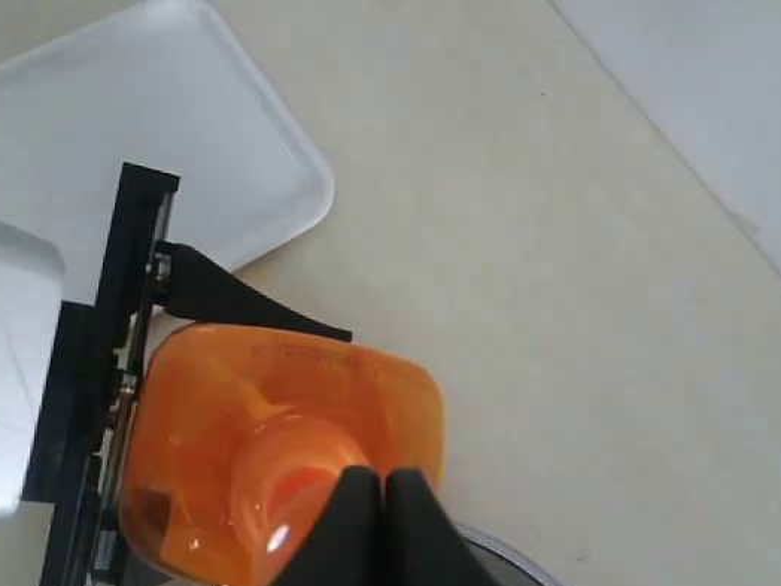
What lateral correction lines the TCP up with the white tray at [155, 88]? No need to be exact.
Left by 12 centimeters.
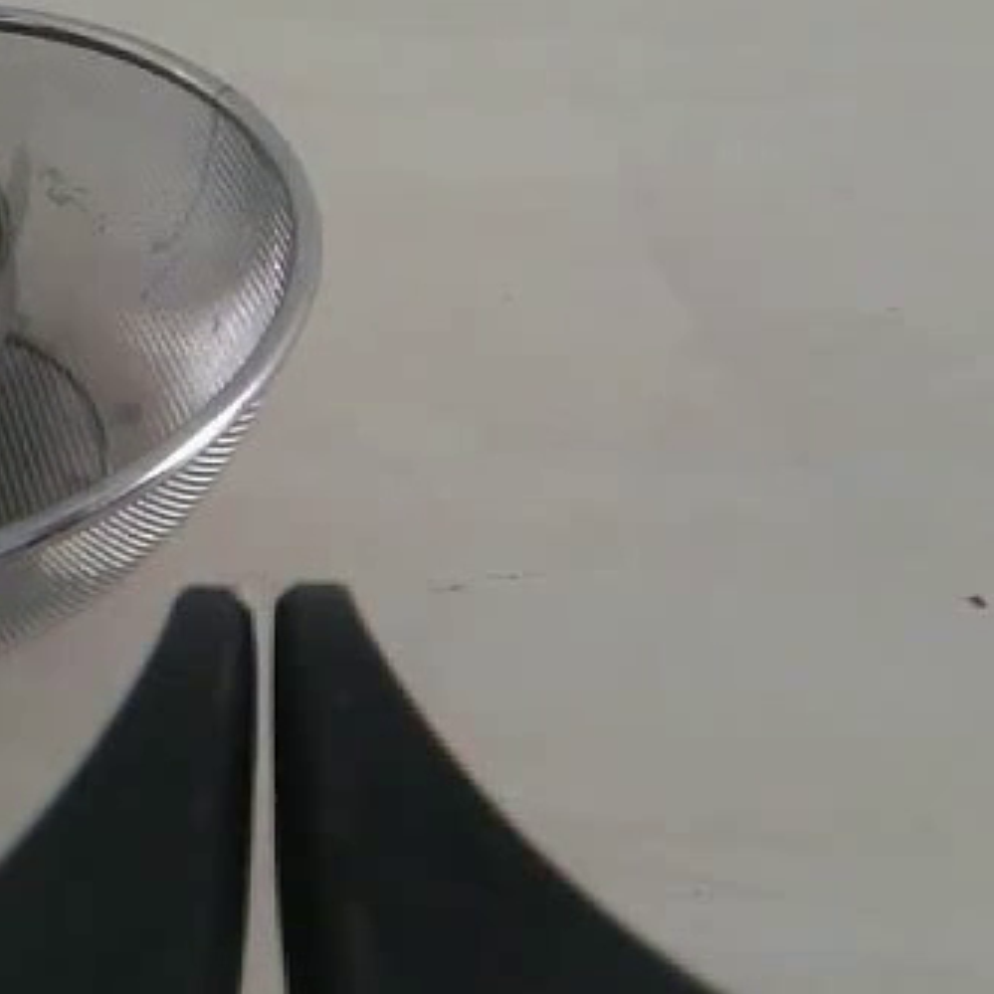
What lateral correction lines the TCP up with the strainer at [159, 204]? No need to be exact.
Left by 3 centimeters.
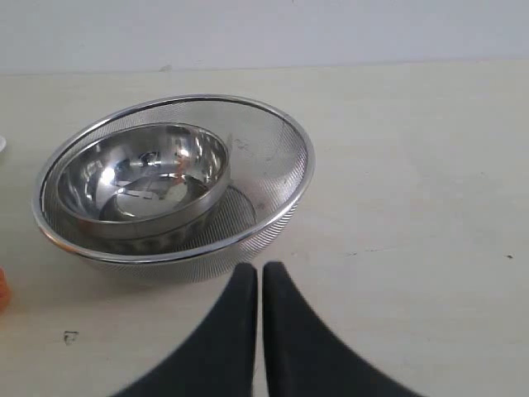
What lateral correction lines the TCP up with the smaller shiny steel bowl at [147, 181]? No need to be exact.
Left by 9 centimeters.
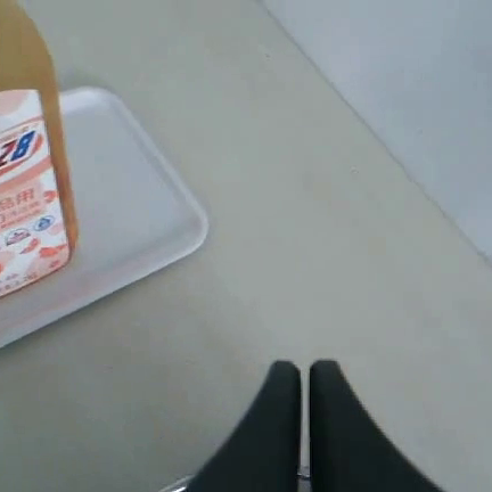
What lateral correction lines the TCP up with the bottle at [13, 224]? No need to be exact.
Left by 16 centimeters.
